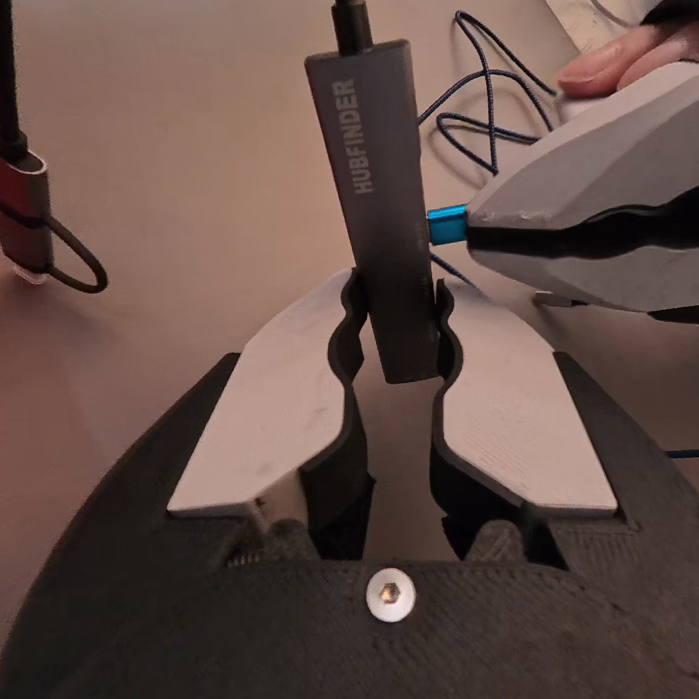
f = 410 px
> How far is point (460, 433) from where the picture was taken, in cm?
It's roughly 7.5 cm from the lens.
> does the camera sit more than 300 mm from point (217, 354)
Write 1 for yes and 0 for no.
0
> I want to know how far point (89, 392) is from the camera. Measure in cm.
About 16.4 cm.
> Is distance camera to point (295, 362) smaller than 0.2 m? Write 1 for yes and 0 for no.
1
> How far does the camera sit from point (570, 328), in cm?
It's 22.4 cm away.
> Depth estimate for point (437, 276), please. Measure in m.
About 0.213 m from the camera.
